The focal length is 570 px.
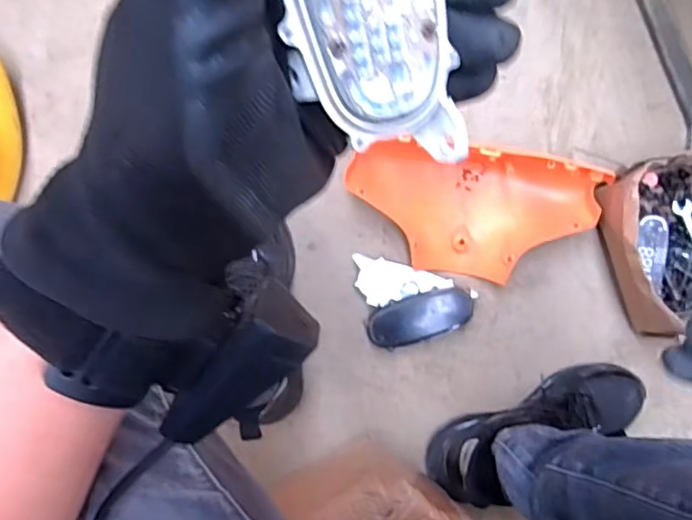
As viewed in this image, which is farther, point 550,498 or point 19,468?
point 550,498

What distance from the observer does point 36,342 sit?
182 mm

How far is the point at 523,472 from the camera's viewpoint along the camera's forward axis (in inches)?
21.47

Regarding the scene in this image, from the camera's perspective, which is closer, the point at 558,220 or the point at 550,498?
the point at 550,498

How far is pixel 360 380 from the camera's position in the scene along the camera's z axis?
2.310ft

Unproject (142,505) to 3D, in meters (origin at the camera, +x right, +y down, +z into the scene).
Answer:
(-0.102, 0.123, 0.299)

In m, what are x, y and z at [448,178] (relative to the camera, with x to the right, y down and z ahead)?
(0.129, -0.102, 0.699)

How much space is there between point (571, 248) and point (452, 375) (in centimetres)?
21.9

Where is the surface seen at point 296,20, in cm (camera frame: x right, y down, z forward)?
(-1.5, -7.3, 17.0)

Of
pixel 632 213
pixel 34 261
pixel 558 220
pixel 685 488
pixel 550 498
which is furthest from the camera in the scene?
pixel 558 220

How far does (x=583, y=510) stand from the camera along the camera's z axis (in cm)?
48.8

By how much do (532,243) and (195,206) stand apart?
1.871 feet

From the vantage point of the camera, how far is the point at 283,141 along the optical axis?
0.584ft

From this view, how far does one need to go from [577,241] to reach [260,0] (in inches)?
24.94

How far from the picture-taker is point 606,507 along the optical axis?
18.61 inches

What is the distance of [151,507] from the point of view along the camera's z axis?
0.991ft

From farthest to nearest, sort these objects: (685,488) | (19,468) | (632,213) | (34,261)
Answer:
(632,213), (685,488), (19,468), (34,261)

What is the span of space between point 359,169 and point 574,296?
311 millimetres

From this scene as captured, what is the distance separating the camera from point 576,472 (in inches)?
19.50

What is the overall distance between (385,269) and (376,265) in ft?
0.038

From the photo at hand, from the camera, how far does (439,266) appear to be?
676mm

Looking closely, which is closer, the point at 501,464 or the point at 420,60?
the point at 420,60

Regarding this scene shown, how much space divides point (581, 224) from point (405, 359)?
270mm
